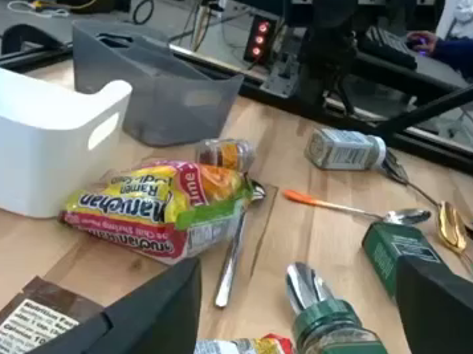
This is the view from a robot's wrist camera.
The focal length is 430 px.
- tool tip to the brown packet at x=44, y=312: 19.8 cm.
- the ramen packet at x=166, y=207 forward distance from tips along the gripper's axis: 18.3 cm.
- end effector lateral offset to the ramen packet at x=166, y=207: Left: 7.8 cm.
